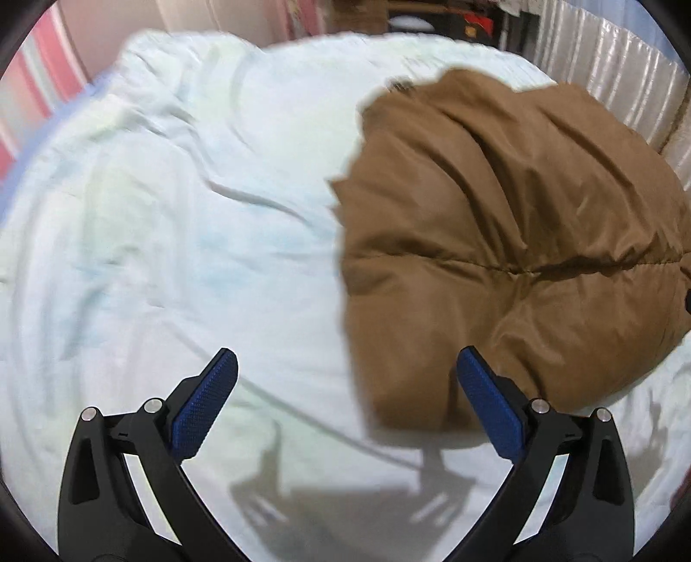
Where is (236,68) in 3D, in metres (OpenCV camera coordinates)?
(-0.271, -0.542, 0.473)

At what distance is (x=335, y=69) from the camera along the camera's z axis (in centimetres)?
50.1

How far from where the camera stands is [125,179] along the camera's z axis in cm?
32.5

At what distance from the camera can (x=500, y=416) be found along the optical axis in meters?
0.069

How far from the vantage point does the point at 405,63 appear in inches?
19.85

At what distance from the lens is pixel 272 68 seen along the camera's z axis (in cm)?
50.2

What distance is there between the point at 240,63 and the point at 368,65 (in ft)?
1.099

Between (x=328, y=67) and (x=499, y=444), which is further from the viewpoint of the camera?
(x=328, y=67)

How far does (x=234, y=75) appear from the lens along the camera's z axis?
46.4 centimetres

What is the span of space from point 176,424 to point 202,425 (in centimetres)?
1.7

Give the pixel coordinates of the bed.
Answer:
(182, 242)

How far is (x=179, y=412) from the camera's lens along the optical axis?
65mm

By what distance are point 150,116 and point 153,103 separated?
34 mm

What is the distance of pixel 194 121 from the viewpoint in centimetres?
39.5

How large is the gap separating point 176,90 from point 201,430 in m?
0.682

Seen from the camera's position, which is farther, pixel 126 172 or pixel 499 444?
pixel 126 172

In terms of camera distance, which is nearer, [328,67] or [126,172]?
[126,172]

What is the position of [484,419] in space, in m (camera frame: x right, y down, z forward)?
(0.054, 0.053, 0.081)
